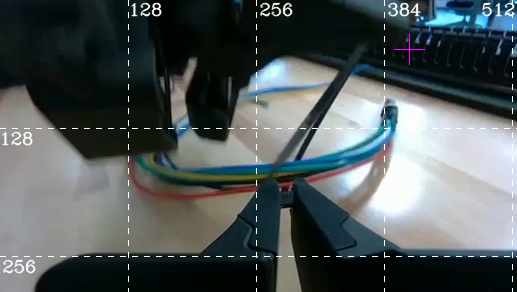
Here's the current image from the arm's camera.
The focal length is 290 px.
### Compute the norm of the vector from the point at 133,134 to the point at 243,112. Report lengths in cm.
17.8 centimeters.

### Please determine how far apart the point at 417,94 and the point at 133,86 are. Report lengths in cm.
28.3 centimeters.

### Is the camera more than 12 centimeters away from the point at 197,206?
Yep.

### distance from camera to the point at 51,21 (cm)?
6.8 centimeters.

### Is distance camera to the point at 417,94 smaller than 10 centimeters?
Nope.

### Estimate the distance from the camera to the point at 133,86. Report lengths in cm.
7.7 centimeters.

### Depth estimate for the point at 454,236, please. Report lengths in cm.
12.9 centimeters.

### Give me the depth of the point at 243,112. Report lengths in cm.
26.5 centimeters.

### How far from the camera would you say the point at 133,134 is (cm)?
9.1 centimeters.

